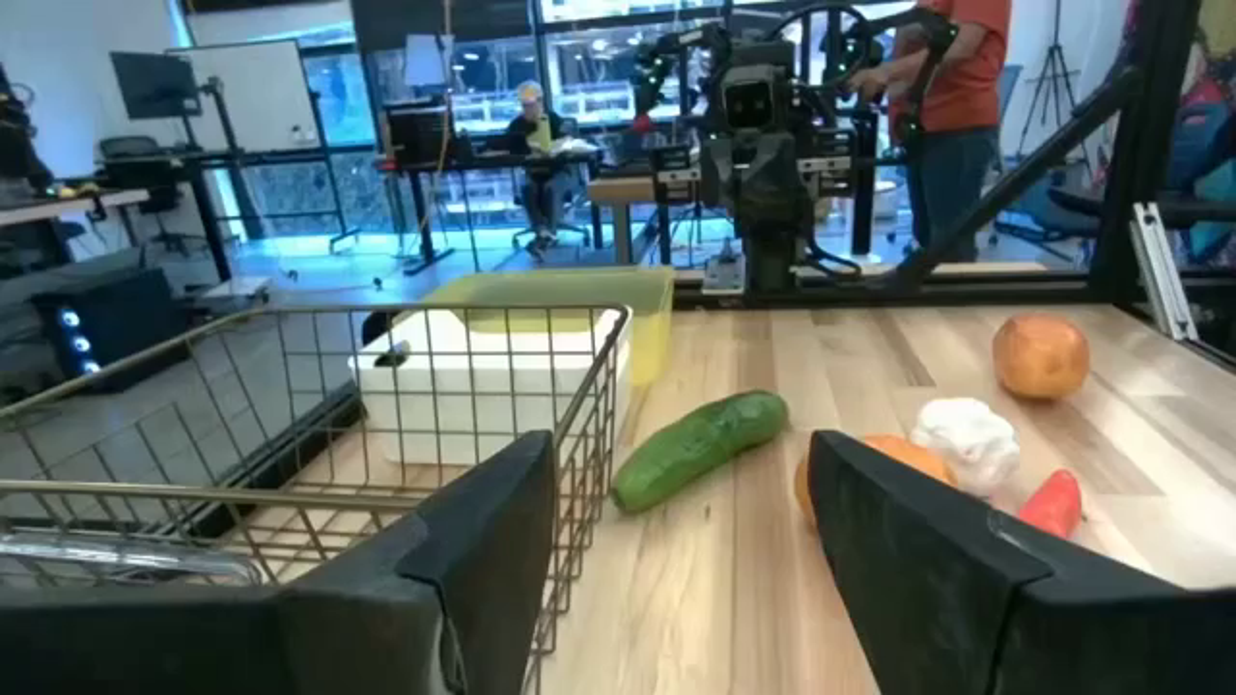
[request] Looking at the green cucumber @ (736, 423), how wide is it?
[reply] 0.038 m
